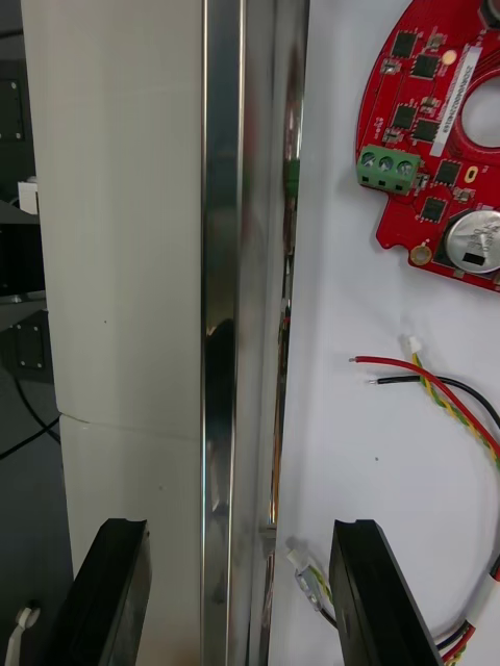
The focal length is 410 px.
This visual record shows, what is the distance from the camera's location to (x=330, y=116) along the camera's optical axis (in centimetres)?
12.5

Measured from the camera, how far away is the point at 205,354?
4.80 inches

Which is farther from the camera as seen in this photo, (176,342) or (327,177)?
(176,342)

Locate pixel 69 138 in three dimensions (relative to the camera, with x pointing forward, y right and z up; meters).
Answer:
(0.148, -0.062, 0.070)

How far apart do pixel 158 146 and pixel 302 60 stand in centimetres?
5.3

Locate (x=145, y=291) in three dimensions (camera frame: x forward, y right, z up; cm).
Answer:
(15.6, -3.6, 1.5)

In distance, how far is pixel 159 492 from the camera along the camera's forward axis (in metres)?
0.18

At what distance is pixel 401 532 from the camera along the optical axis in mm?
157

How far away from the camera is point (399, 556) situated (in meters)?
0.16

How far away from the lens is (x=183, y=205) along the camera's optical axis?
5.68 inches

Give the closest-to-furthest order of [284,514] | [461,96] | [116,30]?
1. [461,96]
2. [116,30]
3. [284,514]

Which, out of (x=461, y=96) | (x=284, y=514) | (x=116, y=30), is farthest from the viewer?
(x=284, y=514)

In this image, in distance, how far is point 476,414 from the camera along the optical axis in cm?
13.9

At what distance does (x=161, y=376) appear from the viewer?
16.4 cm

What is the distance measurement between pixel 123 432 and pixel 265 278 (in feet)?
0.32

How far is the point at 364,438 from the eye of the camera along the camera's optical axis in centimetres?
15.0

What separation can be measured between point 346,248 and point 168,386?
86 mm

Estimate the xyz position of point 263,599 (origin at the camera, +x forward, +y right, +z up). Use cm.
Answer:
(17.3, 0.9, -11.4)

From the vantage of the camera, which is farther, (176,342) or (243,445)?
(176,342)

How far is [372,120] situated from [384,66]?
0.01 meters

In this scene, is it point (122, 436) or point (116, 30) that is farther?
point (122, 436)

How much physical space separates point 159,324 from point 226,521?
2.94 inches

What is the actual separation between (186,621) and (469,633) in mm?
124
